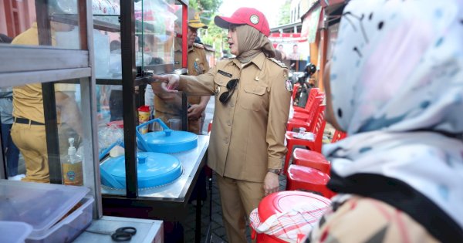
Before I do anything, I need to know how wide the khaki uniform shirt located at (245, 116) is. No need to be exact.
0.6 m

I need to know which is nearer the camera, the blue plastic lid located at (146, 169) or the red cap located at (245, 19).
the blue plastic lid

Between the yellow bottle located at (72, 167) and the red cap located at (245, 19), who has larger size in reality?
the red cap

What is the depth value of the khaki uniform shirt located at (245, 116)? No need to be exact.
2.0 m

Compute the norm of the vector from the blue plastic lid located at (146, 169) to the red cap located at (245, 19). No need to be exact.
0.9 m

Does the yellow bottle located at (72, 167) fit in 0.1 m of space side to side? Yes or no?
yes

